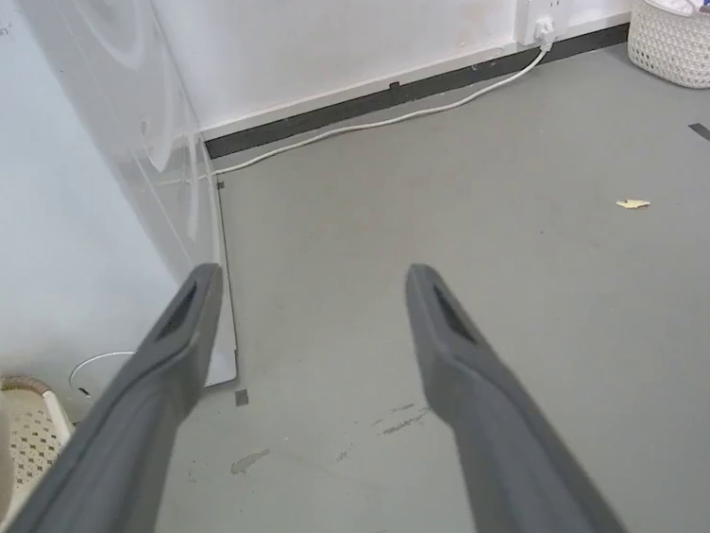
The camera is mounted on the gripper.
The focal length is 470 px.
Operator: Can you see whether point <157, 222> or point <629, 364> is farther from the camera?
Robot: point <629, 364>
Operator: Given point <380, 438> and point <226, 220>, return the one closer to the camera.
Robot: point <380, 438>
Operator: Could you figure out which of point <307, 342> and point <556, 8> is farther away?
Robot: point <556, 8>
Operator: Give the depth of point <219, 65> relative to the camera. I need it in metres.
Robot: 0.820
Operator: how far is it point <556, 8> to point <380, 438>
I need it in metres.
Robot: 0.864
